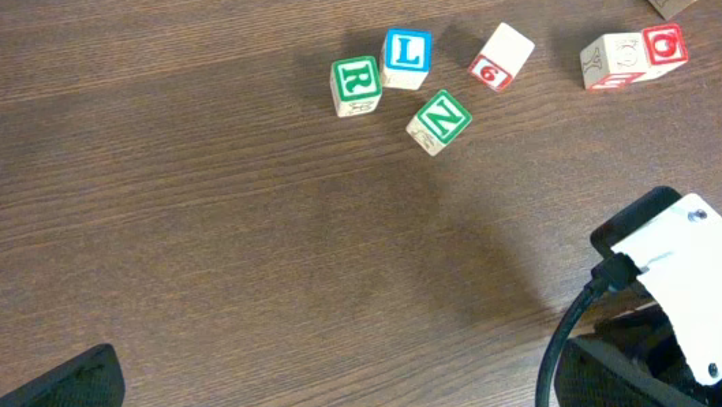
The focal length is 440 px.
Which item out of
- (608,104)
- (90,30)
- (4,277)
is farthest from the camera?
(608,104)

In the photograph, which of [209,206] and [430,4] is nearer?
[209,206]

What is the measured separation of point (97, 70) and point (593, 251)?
39.3cm

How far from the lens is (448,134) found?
30.8 centimetres

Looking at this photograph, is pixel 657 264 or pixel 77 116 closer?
pixel 657 264

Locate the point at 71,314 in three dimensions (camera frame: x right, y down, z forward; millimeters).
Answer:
(-197, 76, 290)

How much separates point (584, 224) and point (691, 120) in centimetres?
12.9

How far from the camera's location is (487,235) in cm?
33.2

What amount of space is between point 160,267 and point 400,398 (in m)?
0.19

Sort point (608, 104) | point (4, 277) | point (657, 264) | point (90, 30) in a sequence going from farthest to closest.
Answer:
point (608, 104) > point (90, 30) > point (4, 277) > point (657, 264)

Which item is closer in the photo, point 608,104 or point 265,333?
point 265,333

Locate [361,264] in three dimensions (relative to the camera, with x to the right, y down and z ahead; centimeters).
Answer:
(0.0, 4.4, 31.8)

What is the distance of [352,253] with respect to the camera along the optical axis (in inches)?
12.53

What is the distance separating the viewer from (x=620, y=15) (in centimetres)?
37.4

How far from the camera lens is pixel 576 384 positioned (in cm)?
8.9

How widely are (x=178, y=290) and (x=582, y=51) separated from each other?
0.36 metres

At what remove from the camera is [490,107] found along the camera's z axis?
34.8 centimetres

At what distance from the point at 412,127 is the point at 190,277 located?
0.19 metres

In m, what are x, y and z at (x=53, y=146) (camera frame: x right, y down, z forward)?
(-0.220, -0.041, 0.306)

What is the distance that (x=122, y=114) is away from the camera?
12.41 inches

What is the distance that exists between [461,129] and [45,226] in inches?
11.69

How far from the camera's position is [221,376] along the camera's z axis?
0.29 m

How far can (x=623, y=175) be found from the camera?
35.2cm
